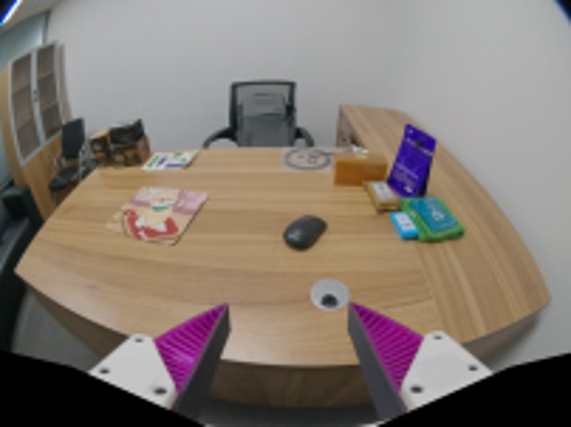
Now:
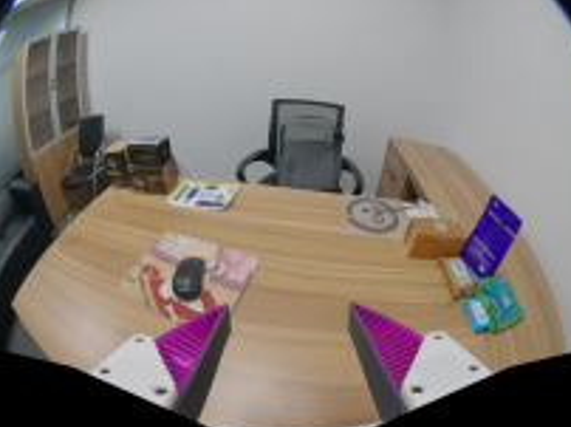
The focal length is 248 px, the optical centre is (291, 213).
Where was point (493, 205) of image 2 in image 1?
[408, 132]
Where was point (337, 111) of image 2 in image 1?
[289, 87]
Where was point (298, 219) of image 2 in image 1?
[243, 166]
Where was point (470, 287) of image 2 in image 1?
[394, 202]
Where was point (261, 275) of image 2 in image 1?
[211, 203]
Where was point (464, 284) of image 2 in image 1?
[387, 199]
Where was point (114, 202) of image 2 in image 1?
[99, 177]
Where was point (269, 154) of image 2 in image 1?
[231, 131]
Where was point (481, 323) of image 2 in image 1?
[408, 230]
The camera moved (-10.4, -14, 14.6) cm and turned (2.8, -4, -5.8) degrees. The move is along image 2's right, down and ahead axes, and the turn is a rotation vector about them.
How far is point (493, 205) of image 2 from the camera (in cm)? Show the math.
In image 1: (408, 132)
Lens distortion: too large to triangulate
Estimated depth ≈ 45.2 cm
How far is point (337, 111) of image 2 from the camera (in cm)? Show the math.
In image 1: (289, 87)
Lens distortion: too large to triangulate
Estimated depth ≈ 132.3 cm
